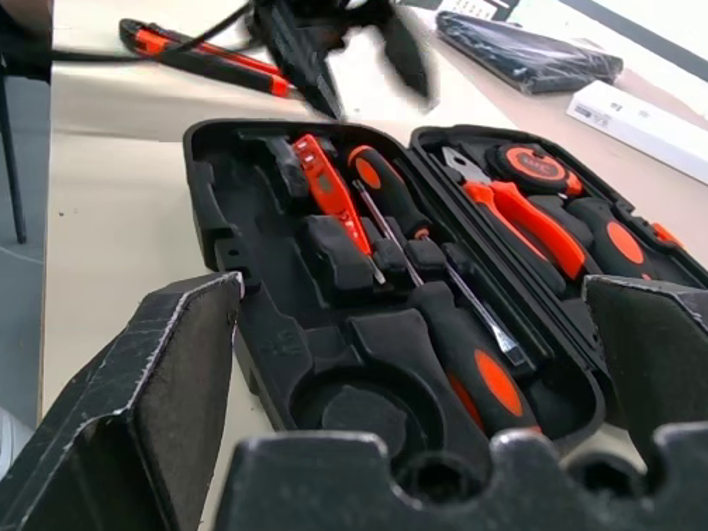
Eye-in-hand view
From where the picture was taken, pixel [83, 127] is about 13.6 in away.
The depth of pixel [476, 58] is 26.0 in.
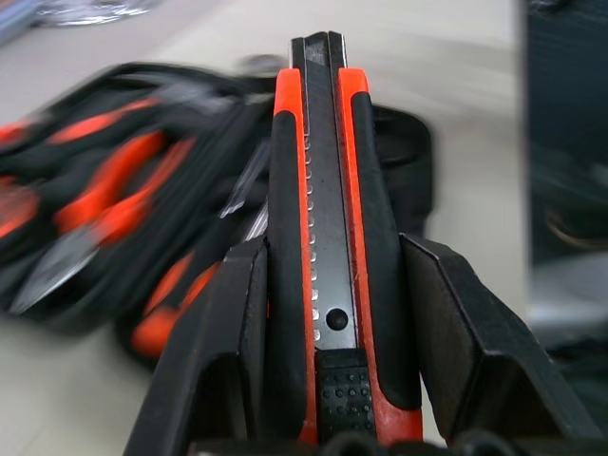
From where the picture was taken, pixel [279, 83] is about 5.2 in away.
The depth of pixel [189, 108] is 11.6 in.
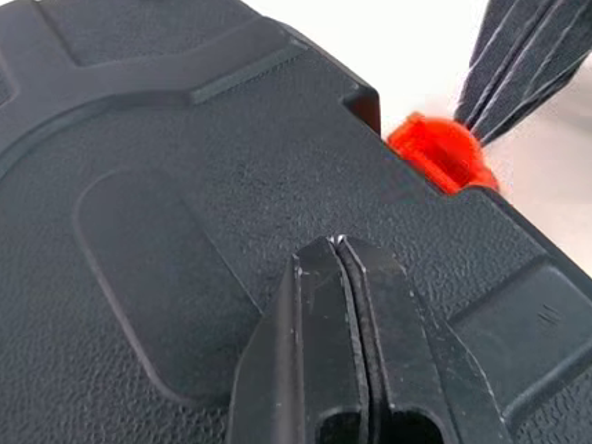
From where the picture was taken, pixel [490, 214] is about 4.3 in away.
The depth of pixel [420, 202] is 4.4 in.
